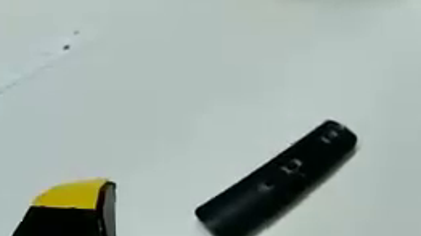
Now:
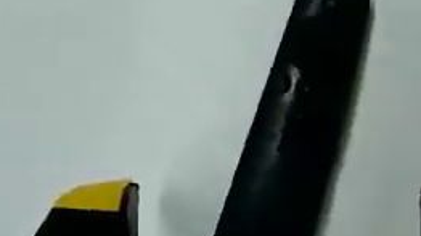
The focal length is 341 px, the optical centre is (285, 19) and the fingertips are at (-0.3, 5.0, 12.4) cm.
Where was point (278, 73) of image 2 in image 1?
[284, 158]
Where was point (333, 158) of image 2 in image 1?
[273, 213]
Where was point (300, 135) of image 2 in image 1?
[278, 191]
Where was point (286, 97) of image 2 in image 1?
[287, 170]
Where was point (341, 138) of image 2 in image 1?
[286, 207]
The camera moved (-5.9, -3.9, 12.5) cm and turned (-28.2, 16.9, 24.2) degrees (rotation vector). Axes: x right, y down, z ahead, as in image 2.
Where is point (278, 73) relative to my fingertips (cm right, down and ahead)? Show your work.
Match in image 1: (284, 158)
Lens distortion: too large to triangulate
Estimated depth: about 14.9 cm
Right of the camera = (x - centre x) * depth / focal length = (278 - 285) * 14.9 / 341 = -0.3 cm
Down from the camera = (y - centre y) * depth / focal length = (73 - 19) * 14.9 / 341 = 2.4 cm
From the fingertips = (right, down, depth) - fingertips = (-0.3, 2.4, 14.9) - (-0.3, 5.0, 12.4) = (0.0, -2.6, 2.5) cm
Between the fingers? no
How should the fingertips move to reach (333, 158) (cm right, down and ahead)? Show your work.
Match in image 1: (273, 213)
Lens distortion: too large to triangulate
Estimated depth: about 13.0 cm
Right of the camera: about 2.0 cm
Down from the camera: about 5.7 cm
From the fingertips = (right, down, depth) - fingertips = (2.0, 5.7, 13.0) - (-0.3, 5.0, 12.4) = (2.3, 0.7, 0.6) cm
Between the fingers? maybe
